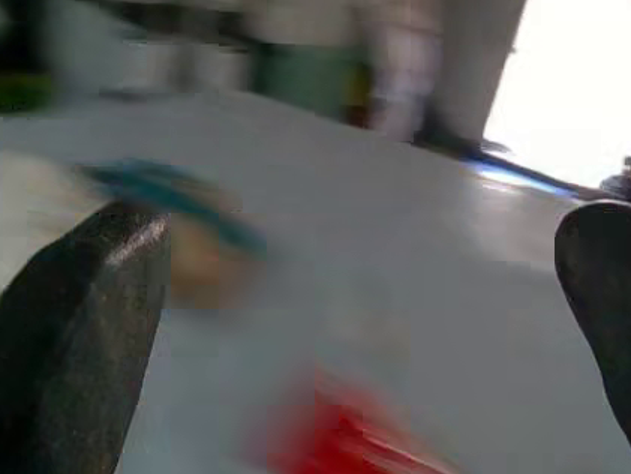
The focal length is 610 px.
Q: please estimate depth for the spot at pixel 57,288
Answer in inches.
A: 2.8
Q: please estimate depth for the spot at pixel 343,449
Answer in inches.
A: 8.2
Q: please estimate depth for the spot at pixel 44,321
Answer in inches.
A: 2.6
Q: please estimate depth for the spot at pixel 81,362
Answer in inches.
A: 2.7
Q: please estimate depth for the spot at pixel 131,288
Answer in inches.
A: 3.3
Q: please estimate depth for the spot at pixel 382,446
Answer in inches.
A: 8.4
